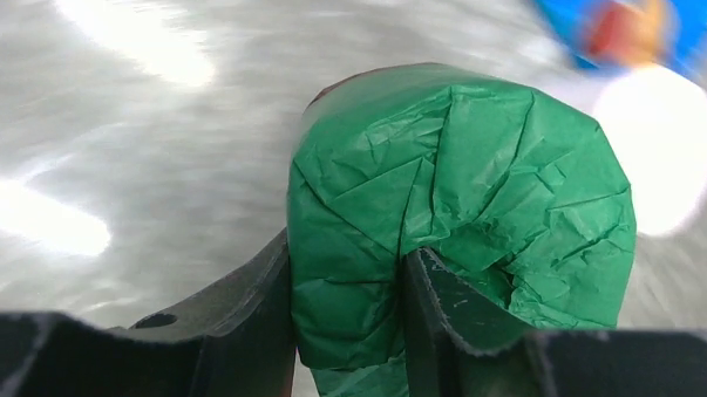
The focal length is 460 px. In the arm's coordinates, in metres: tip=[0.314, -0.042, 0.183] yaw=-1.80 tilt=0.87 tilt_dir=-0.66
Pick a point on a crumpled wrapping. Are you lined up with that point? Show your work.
Crumpled wrapping: at (457, 226)
Going straight down, the gripper lands at: (251, 183)
Offset right in the image ≈ 0.012 m
Offset up in the image ≈ 0.010 m (measured in the arm's xy plane; from this camera angle, the point appears below the landing spot)
Image right, in the arm's axes = (cos(yaw), sin(yaw)) = (cos(-1.80), sin(-1.80)) = (-0.227, -0.974)
Image up, in the arm's axes = (-sin(yaw), cos(yaw)) = (0.974, -0.227)
Move = offset right × image right + offset up × image up = 0.012 × (-0.227, -0.974) + 0.010 × (0.974, -0.227) = (0.007, -0.014) m
Target = tip + move = (0.314, -0.042) + (0.007, -0.014) = (0.321, -0.056) m
Distance to move = √(0.007² + (-0.014)²) = 0.016 m
Lined up (within 0.02 m)? 0.016 < 0.02, so yes
